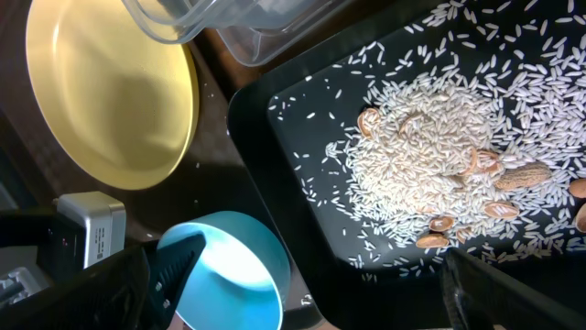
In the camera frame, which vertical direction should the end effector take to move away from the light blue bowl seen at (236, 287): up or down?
up
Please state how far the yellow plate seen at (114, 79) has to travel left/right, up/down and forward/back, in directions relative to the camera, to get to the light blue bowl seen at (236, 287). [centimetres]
10.6 to the right, 19.7 down and 2.2 forward
